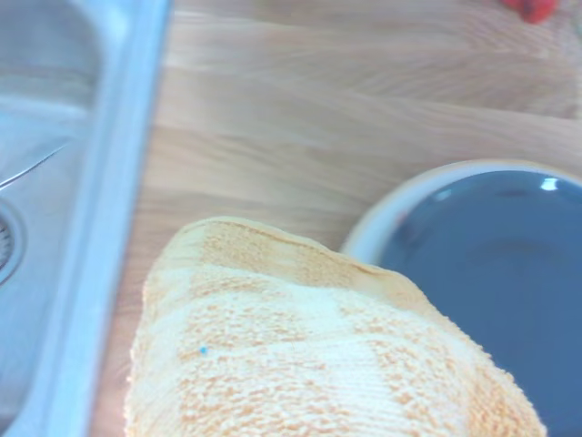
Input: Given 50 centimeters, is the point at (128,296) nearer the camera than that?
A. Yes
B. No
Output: A
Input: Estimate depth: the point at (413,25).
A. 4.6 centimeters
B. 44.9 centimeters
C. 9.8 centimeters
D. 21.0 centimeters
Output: B
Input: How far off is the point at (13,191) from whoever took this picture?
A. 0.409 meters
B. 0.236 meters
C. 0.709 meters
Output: A
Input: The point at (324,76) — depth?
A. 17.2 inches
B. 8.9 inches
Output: A
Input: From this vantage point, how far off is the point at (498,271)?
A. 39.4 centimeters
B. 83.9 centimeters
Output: A
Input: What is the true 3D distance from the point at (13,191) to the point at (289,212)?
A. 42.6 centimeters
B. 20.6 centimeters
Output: B
